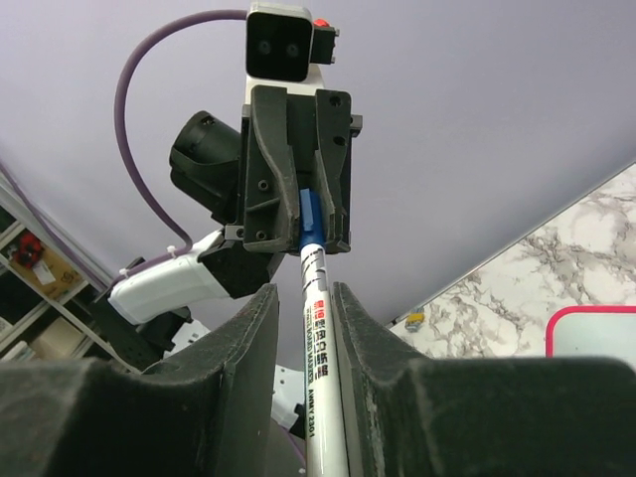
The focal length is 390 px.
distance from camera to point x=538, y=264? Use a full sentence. From the viewpoint of this photo, point x=538, y=264 is 64.7cm away.
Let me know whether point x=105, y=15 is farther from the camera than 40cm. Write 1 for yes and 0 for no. 1
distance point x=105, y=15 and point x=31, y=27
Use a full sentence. Point x=105, y=15 and point x=31, y=27 are 11.6cm apart.
